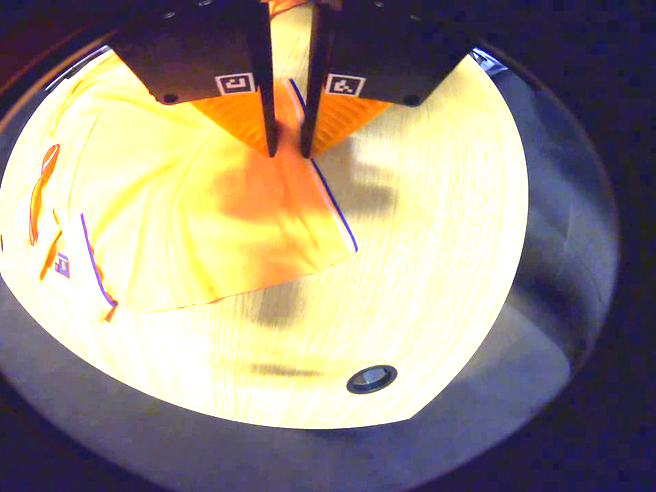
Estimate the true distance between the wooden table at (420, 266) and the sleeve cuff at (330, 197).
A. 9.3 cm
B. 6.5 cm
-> A. 9.3 cm
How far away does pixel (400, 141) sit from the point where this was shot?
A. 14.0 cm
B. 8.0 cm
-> A. 14.0 cm
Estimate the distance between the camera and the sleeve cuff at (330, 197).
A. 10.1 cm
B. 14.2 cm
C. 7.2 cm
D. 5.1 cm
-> B. 14.2 cm
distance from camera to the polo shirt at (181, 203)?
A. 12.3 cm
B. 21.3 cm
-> A. 12.3 cm
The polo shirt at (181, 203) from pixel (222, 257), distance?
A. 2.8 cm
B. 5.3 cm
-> B. 5.3 cm
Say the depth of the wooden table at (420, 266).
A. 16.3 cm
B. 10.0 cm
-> A. 16.3 cm
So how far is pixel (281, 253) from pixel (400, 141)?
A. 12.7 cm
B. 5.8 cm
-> A. 12.7 cm
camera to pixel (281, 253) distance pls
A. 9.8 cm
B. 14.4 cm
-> B. 14.4 cm
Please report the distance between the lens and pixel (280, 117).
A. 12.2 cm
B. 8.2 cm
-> A. 12.2 cm
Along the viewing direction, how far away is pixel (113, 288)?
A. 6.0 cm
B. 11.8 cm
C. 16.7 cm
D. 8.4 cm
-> B. 11.8 cm
